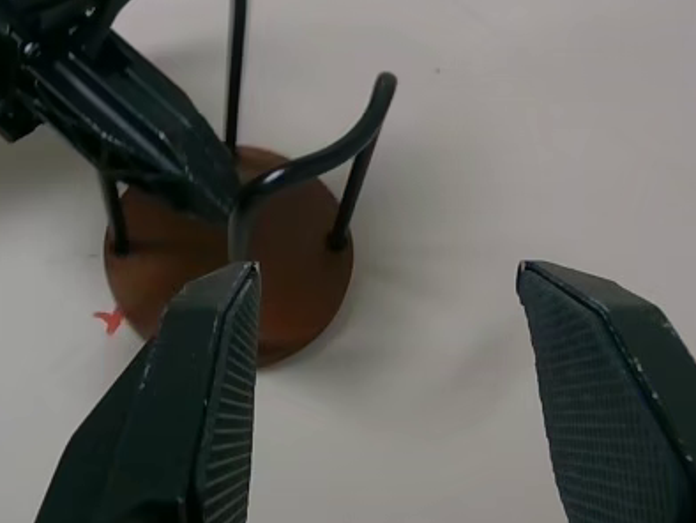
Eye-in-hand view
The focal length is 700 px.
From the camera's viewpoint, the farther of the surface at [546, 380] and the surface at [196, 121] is the surface at [196, 121].
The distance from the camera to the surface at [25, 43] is 178 mm.
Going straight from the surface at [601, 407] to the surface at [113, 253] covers 230 mm.
